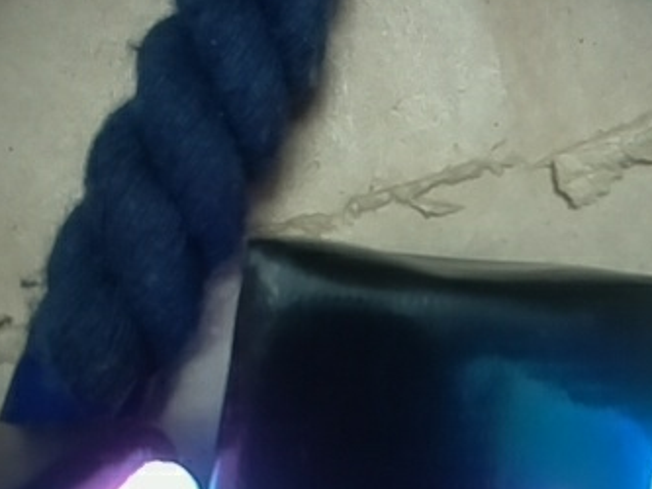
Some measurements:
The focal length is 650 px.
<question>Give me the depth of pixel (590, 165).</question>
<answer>7.7 centimetres</answer>
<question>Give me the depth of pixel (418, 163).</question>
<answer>7.8 centimetres</answer>
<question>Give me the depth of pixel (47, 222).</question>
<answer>7.6 centimetres</answer>
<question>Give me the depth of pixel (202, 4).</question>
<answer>6.6 centimetres</answer>
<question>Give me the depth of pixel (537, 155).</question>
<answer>7.8 centimetres</answer>
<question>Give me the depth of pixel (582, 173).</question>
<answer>7.7 centimetres</answer>
